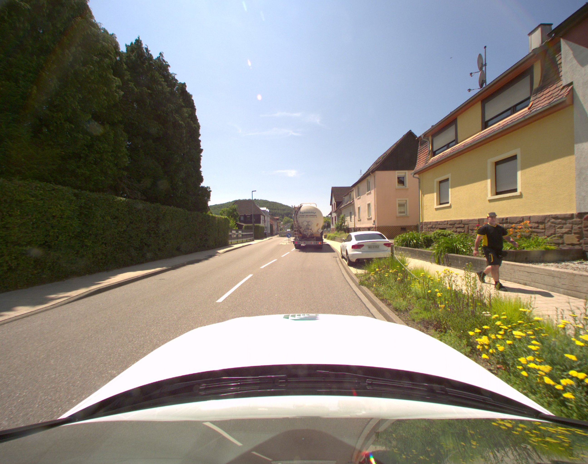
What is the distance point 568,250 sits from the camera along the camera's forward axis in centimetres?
632

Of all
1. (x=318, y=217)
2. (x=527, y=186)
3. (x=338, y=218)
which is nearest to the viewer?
(x=527, y=186)

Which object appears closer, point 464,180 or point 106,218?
point 106,218

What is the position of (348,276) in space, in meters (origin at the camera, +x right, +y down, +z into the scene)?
(1.72, 1.53, 7.49)

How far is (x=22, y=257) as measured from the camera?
562cm

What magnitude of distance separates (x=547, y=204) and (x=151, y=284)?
1277 centimetres

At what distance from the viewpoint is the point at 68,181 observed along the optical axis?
7.90 meters

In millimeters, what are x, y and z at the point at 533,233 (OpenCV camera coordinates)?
(7024, 93, 6571)

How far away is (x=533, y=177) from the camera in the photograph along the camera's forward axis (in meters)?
7.62

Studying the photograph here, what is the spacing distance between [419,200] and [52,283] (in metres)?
17.3

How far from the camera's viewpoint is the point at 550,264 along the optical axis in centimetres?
568

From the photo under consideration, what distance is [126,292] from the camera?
5.62 m

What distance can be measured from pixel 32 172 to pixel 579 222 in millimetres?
16551

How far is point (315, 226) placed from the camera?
1745 cm

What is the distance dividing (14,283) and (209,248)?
1218 centimetres

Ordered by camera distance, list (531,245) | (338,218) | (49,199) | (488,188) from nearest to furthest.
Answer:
(49,199)
(531,245)
(488,188)
(338,218)

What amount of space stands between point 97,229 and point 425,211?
1638 cm

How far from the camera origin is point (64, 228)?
653 centimetres

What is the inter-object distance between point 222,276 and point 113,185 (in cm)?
687

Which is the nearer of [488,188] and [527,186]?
[527,186]

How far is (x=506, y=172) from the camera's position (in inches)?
346

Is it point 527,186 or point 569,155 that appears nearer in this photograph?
point 569,155

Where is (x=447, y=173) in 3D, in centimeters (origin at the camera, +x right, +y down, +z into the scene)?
(811, -307, 1199)
